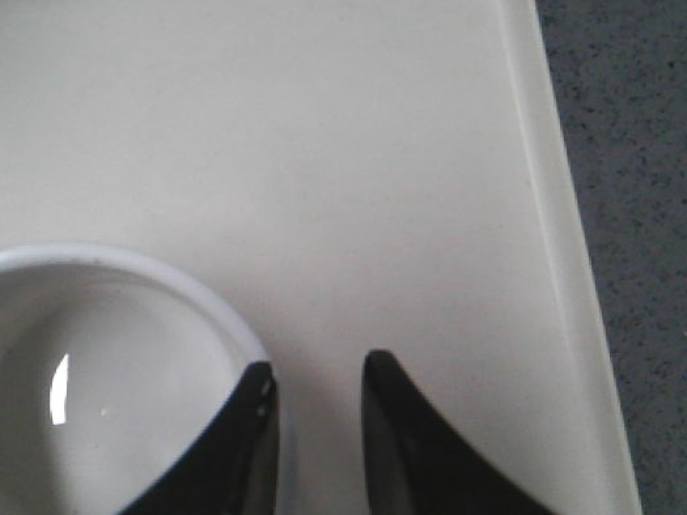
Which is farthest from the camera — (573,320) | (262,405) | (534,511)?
(573,320)

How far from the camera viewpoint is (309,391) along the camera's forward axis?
22.6 centimetres

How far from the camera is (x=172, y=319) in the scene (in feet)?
0.712

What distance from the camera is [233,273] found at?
0.223m

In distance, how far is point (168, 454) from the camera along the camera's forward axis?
0.701ft

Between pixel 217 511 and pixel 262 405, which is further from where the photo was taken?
pixel 262 405

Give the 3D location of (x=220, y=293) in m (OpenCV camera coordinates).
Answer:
(-0.042, 0.012, 0.221)

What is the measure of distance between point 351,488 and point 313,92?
141 mm

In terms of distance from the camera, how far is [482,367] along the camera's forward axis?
240 mm

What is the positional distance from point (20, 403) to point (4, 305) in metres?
0.054

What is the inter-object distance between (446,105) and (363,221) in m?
0.056

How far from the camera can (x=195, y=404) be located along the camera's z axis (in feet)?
0.711

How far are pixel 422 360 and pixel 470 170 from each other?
0.073 m

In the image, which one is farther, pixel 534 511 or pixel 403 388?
pixel 403 388

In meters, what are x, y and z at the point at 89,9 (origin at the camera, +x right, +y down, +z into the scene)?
(-0.088, -0.086, 0.218)

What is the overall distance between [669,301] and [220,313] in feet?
0.650

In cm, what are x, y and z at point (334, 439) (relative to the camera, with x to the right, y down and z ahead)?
(-0.3, 6.3, 22.7)

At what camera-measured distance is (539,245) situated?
24.8cm

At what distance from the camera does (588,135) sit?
25.9 cm

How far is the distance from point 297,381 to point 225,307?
9.5 centimetres

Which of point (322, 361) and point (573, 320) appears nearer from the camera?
point (322, 361)

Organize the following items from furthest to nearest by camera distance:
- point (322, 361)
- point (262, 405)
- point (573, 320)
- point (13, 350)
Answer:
point (573, 320) > point (322, 361) > point (13, 350) > point (262, 405)

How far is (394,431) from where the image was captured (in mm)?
87
